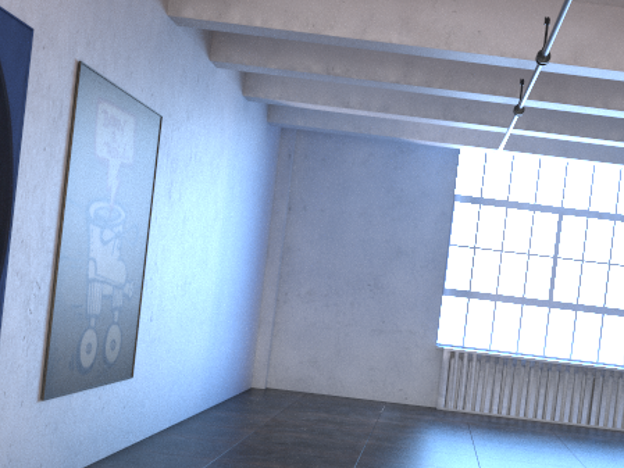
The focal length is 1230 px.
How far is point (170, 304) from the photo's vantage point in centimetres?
1127

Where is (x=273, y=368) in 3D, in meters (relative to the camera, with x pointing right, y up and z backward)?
(-0.54, -1.88, -17.23)

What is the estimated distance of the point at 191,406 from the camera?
41.9 feet

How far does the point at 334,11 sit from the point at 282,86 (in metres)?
3.91

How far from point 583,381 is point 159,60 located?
8.91 m

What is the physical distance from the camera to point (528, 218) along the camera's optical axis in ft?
56.1

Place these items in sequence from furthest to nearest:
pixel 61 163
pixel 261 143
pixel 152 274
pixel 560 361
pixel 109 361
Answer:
pixel 560 361 → pixel 261 143 → pixel 152 274 → pixel 109 361 → pixel 61 163

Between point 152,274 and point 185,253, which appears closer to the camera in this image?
point 152,274

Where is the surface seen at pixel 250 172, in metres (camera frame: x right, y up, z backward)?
(-0.71, 0.72, -14.95)

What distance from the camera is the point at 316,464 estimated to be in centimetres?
1028

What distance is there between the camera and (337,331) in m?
17.2

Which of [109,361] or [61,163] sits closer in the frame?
[61,163]

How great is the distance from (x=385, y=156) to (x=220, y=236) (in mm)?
4467

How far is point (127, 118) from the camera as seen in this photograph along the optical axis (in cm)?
913

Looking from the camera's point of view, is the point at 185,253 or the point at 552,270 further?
the point at 552,270

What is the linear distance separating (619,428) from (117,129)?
998 centimetres

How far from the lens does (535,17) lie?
385 inches

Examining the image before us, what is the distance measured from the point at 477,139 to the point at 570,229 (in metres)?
2.43

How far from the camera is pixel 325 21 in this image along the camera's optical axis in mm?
9930

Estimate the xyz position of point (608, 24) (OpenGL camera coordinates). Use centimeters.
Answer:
(234, 166, -971)

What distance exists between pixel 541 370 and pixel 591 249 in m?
1.85

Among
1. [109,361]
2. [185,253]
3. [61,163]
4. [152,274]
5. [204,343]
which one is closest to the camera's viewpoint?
[61,163]

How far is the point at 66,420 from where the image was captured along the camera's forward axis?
8.41 m
